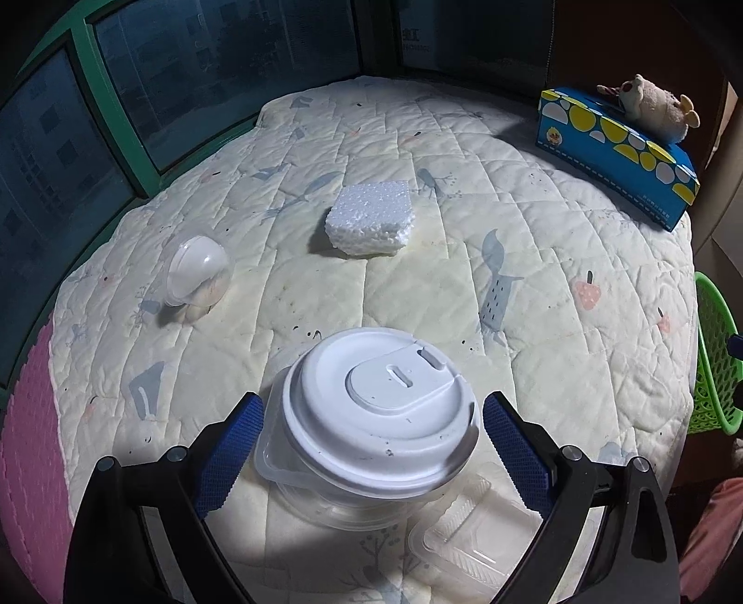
Give the pixel coordinates of the lidded cup.
381,409
Where in the image can you see a foam block?
368,225
Compared to 0.05 meters, is the can wider?
No can in view, so I can't say.
